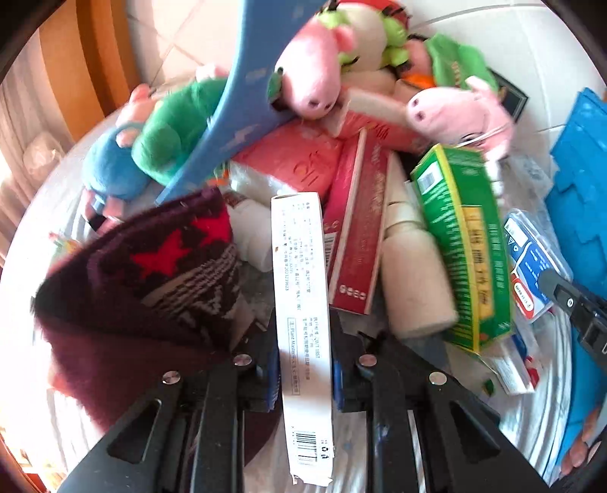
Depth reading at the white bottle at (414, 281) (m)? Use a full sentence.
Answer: Along the camera's viewing axis, the white bottle at (414, 281) is 0.145m out.
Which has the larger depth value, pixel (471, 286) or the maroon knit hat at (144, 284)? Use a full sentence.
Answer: Comparing how far pixel (471, 286) and the maroon knit hat at (144, 284) are from the camera, the farther is pixel (471, 286).
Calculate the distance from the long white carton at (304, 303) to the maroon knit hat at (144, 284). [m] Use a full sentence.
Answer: A string stretched from the long white carton at (304, 303) to the maroon knit hat at (144, 284) would measure 0.076m.
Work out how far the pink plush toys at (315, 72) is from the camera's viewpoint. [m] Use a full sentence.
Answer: Looking through the camera, the pink plush toys at (315, 72) is about 0.150m away.
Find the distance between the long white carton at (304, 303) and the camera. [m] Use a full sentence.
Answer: The long white carton at (304, 303) sits 0.092m from the camera.
